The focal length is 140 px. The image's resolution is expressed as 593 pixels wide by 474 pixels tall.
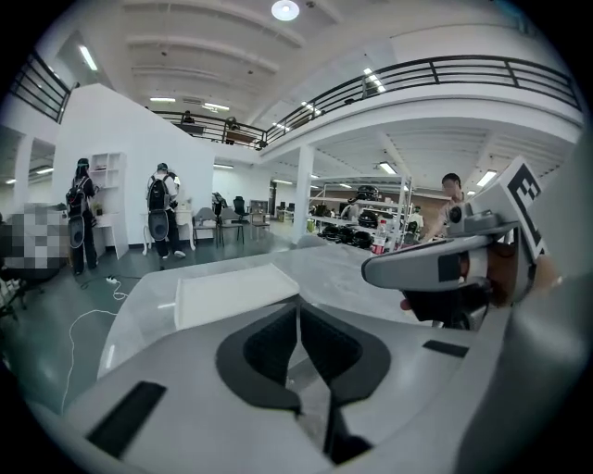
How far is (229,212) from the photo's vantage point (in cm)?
308.1

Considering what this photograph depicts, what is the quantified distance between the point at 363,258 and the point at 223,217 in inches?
119.28

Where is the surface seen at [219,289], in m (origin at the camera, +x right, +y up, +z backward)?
(-0.164, -0.113, -0.265)

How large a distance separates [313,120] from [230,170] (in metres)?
3.612

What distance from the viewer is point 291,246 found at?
3311mm

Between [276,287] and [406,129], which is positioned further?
[406,129]

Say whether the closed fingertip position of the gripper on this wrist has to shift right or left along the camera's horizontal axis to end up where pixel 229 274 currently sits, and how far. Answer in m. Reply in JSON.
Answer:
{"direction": "left", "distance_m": 0.177}

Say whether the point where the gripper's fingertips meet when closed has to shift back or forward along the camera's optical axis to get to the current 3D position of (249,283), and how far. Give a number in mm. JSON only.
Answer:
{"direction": "forward", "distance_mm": 195}

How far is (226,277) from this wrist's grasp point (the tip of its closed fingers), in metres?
0.273

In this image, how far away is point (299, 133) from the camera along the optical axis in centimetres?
277.6

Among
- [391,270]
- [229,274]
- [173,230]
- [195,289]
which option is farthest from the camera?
[173,230]

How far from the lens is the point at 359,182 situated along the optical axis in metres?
2.841

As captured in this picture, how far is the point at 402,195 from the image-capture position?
1.568 m

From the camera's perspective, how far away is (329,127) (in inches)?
87.89

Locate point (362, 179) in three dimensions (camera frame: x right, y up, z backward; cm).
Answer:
(124.1, 107.4, -236.8)

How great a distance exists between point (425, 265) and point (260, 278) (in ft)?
1.057

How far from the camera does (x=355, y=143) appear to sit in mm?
2785

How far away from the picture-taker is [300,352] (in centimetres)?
21.1

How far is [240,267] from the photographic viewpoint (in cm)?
53.7

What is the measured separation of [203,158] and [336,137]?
275.8 centimetres

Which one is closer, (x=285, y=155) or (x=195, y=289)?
(x=195, y=289)

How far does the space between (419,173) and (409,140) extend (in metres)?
2.243

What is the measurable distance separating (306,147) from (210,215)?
2559 millimetres

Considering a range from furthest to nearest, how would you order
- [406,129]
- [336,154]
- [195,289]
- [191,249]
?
[336,154], [191,249], [406,129], [195,289]

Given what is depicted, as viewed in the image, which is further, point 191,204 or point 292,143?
point 292,143

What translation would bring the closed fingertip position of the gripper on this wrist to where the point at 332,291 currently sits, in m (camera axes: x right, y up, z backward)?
(0.107, -0.124, -0.316)

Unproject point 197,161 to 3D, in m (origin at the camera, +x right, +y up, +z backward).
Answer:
(-2.060, 1.569, -2.364)
